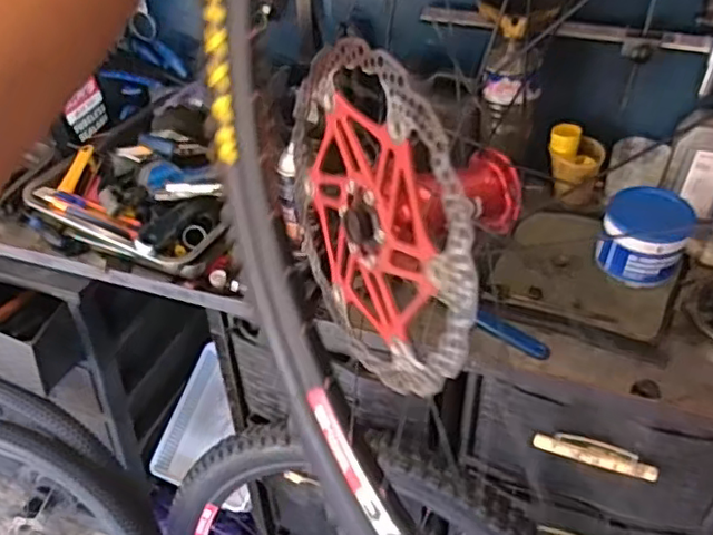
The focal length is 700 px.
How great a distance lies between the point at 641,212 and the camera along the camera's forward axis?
96.4cm

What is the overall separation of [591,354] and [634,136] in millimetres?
357

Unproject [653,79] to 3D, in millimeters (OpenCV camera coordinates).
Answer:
(387, -249, 987)

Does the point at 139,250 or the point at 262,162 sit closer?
the point at 262,162

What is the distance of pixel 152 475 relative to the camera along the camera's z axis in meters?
1.530

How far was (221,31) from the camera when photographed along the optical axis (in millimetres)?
632

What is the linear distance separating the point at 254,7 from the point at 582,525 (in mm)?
808

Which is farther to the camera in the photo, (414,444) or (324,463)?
(414,444)

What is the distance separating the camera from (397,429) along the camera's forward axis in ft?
3.137

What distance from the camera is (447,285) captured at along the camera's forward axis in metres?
0.345

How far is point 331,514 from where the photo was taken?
2.130 ft

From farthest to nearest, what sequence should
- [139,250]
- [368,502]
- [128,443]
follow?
1. [128,443]
2. [139,250]
3. [368,502]

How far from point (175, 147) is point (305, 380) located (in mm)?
457

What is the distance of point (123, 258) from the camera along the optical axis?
1.034m

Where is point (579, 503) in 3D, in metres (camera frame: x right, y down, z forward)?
(0.296, 0.320, 0.992)

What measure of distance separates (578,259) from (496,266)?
0.356 feet

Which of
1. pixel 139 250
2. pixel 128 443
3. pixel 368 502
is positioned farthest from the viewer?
pixel 128 443

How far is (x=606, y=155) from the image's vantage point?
3.516 ft

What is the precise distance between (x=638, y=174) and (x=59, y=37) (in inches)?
38.56

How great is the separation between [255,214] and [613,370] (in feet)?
1.518

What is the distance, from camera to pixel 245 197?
696 millimetres

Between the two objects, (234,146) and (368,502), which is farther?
(234,146)

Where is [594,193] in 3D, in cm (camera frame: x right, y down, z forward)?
(34.3, -10.9, 108.6)
